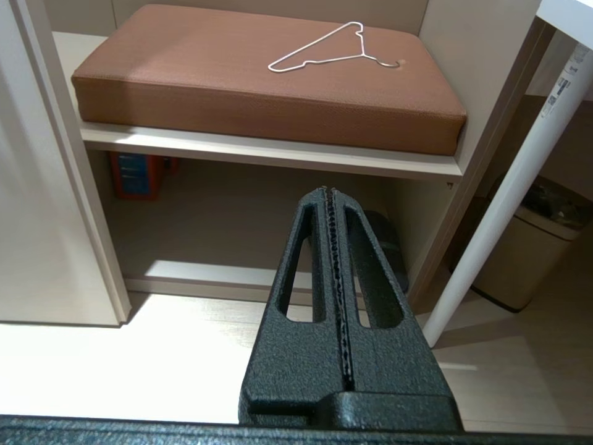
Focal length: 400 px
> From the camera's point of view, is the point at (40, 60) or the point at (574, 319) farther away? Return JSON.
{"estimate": "point at (574, 319)"}
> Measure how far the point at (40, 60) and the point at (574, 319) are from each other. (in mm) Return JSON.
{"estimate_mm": 1216}
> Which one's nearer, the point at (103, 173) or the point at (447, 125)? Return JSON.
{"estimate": "point at (447, 125)"}
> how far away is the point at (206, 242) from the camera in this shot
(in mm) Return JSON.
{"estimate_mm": 1006}
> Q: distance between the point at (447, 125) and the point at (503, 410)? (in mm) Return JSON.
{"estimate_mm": 589}
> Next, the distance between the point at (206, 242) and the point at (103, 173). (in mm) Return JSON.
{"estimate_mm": 307}
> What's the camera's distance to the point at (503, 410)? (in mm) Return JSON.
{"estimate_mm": 813}
